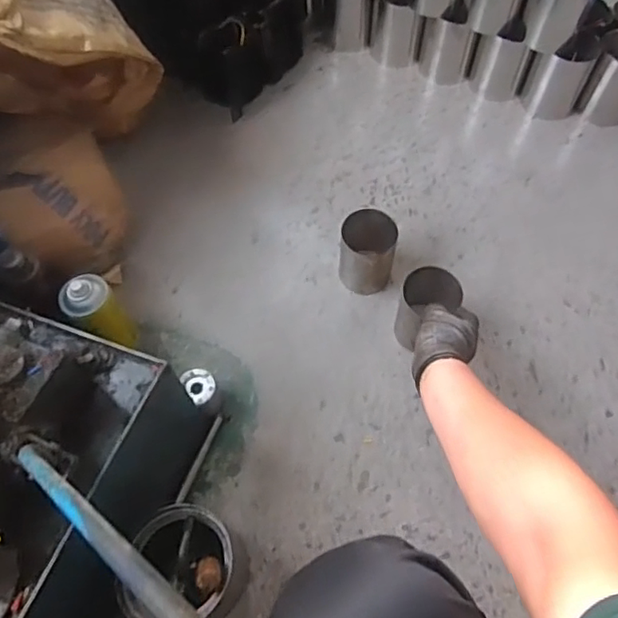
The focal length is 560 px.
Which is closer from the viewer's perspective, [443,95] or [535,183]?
[535,183]

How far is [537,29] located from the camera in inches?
39.58

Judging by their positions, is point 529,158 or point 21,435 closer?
point 21,435

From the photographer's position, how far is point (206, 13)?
106.4cm

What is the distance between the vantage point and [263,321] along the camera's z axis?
95.0 cm

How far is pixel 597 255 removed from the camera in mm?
992

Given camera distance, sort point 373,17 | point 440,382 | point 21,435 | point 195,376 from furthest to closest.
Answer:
point 373,17 > point 195,376 > point 440,382 > point 21,435

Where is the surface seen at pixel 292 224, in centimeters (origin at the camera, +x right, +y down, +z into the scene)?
(-2.9, -15.7, 102.7)

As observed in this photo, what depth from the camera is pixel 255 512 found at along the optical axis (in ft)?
2.70

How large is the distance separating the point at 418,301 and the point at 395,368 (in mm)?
134

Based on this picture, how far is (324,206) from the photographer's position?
1.04 metres

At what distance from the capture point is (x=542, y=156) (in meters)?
1.17

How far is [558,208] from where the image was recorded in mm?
1034

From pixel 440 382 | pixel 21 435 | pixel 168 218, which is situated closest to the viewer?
pixel 21 435

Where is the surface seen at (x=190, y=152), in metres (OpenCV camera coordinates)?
(-0.231, -0.309, 1.106)

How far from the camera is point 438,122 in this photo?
116.6 cm

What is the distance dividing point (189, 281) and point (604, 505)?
2.408 ft

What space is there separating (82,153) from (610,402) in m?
0.93

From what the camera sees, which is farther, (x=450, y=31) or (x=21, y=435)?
(x=450, y=31)

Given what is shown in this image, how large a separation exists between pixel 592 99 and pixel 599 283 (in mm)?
427

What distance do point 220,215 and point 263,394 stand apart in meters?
0.35

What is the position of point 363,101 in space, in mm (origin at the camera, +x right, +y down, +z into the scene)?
(120, -458, 1193)

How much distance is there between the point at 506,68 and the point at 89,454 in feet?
3.37
